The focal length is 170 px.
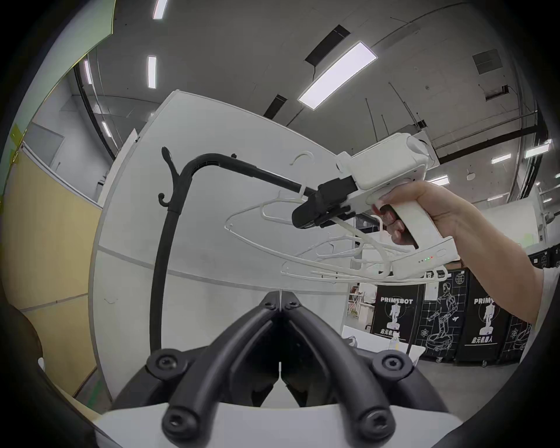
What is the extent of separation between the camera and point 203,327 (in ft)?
1.55

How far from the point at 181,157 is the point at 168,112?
0.28m

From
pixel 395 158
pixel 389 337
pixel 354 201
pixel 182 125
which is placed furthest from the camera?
pixel 389 337

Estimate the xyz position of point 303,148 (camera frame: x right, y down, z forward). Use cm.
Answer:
(12.6, -42.0, 84.7)

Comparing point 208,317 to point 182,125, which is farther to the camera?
point 182,125

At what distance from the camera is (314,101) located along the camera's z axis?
72.74 inches

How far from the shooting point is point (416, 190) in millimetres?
167

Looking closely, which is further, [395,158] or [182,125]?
[182,125]

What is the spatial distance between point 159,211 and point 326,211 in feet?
1.80

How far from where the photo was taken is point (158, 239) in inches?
18.33

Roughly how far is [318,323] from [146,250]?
1.964 feet

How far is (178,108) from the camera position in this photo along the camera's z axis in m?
0.56

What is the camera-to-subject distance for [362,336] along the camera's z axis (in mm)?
1141

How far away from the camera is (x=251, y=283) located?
0.59 m

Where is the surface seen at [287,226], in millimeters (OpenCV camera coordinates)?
(32, 7, 707)

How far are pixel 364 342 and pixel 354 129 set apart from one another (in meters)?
4.95

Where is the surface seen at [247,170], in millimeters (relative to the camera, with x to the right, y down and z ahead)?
(-63, -105, 306)

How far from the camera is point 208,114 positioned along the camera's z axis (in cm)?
62.8

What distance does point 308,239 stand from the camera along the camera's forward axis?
74.4cm

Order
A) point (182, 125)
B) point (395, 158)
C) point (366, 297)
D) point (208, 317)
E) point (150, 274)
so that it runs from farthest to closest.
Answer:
point (366, 297), point (182, 125), point (208, 317), point (150, 274), point (395, 158)

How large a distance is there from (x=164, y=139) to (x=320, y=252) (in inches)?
34.01

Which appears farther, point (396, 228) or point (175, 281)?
point (175, 281)

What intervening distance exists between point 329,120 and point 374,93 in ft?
4.99
